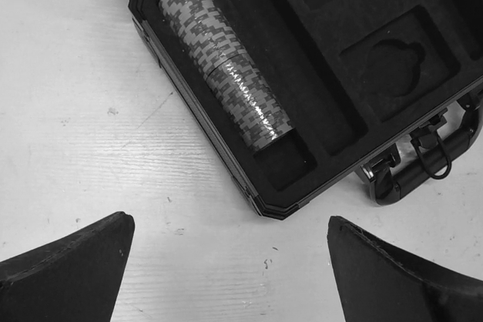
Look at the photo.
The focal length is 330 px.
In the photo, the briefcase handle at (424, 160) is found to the right of the gripper.
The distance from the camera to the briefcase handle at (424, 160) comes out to 0.301 meters.
